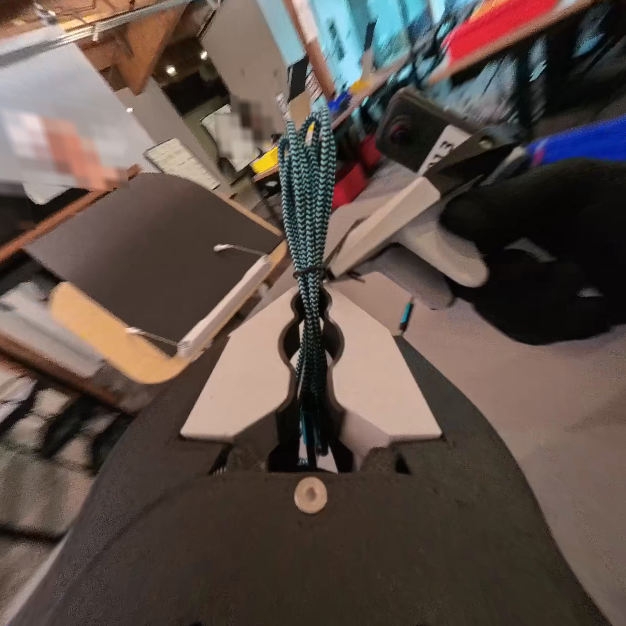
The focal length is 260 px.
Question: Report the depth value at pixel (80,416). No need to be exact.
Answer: I'd say 1.6 m.

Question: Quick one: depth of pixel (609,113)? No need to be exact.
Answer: That's 1.7 m.

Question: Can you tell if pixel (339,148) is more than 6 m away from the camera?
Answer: No

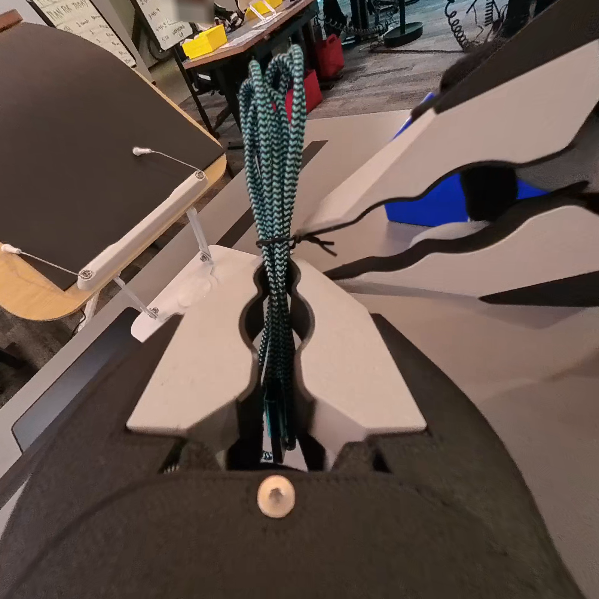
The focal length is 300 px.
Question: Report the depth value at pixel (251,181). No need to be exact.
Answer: I'd say 0.1 m.

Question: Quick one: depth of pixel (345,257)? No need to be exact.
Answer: That's 0.5 m.

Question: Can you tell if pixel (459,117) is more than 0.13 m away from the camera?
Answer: No

